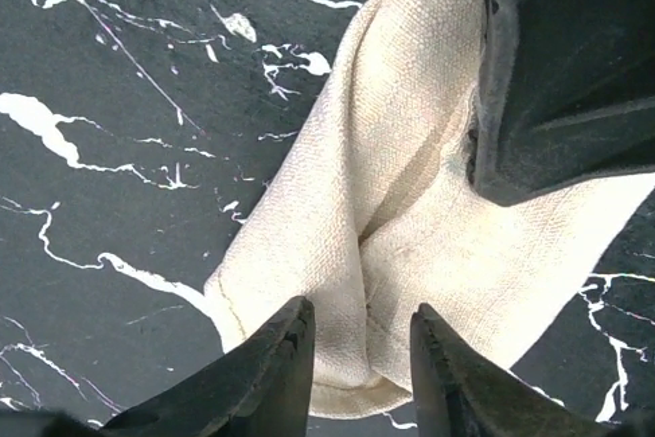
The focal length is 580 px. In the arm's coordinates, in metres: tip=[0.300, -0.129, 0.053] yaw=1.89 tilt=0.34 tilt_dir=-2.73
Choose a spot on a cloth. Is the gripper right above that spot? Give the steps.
Cloth: at (373, 234)
Going straight down, the gripper lands at: (361, 282)
Error right in the picture ≈ 0.003 m
Error up in the picture ≈ 0.009 m
Picture right, in the arm's axes = (cos(yaw), sin(yaw)) = (cos(1.89), sin(1.89)) = (-0.314, 0.949)
Picture up, in the arm's axes = (-sin(yaw), cos(yaw)) = (-0.949, -0.314)
Move = error right × picture right + error up × picture up = 0.003 × (-0.314, 0.949) + 0.009 × (-0.949, -0.314) = (-0.009, 0.000) m
Goal = tip + move = (0.300, -0.129) + (-0.009, 0.000) = (0.291, -0.129) m
Distance to move = √((-0.009)² + 0.000²) = 0.009 m
Lined up (within 0.02 m)? 0.009 < 0.02, so yes
